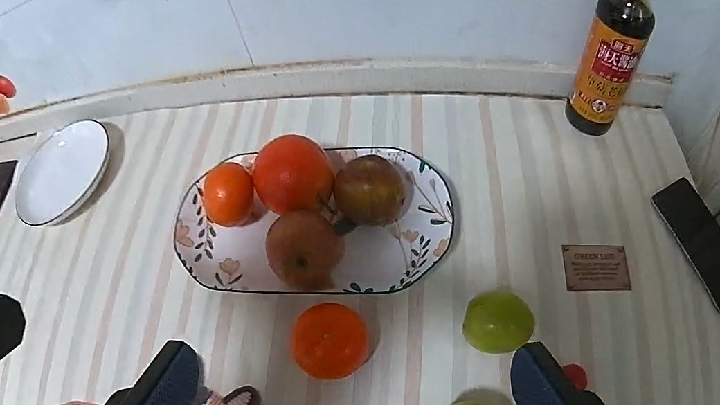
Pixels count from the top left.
As a diptych made by cutting this image in two, which panel omits the black phone, right or left? left
If the black phone were nudged slightly to the left in the image, would the gap between it and the brown fruit @ 304,247 in the photo shrink? yes
Is a small rightward camera yaw a good way to centre the white plate @ 61,175? no
